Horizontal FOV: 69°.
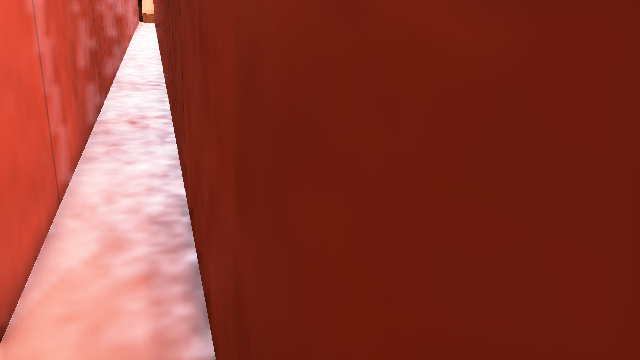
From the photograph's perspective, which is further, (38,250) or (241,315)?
(38,250)

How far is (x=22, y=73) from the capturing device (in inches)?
23.07

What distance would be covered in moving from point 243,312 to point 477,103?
0.24m

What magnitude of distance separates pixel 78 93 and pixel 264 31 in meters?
0.97

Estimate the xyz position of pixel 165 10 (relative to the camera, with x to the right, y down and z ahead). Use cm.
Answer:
(-47.7, -52.3, 143.6)

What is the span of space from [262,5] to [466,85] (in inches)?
5.66

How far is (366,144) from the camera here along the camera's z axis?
4.07 inches

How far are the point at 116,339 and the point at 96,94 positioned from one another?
40.43 inches

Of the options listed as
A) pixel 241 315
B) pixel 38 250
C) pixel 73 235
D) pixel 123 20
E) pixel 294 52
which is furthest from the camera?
pixel 123 20

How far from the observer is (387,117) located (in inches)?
3.68

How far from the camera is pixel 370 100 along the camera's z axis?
100 millimetres

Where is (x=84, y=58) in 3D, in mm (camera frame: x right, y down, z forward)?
(-569, -293, 1123)

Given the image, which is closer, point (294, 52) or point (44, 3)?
point (294, 52)

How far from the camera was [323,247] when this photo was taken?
0.14 metres

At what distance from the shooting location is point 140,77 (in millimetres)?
2029

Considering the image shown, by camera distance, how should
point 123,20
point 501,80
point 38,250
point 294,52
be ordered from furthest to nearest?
point 123,20, point 38,250, point 294,52, point 501,80

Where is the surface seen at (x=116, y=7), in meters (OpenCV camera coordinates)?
(-0.996, -0.844, 2.276)

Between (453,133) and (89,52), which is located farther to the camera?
(89,52)

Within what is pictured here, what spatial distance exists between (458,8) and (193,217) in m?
0.64

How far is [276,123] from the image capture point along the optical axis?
0.591ft

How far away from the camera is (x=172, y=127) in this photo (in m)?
1.28

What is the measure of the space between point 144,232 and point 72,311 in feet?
0.64

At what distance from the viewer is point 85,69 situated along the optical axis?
113.0 centimetres
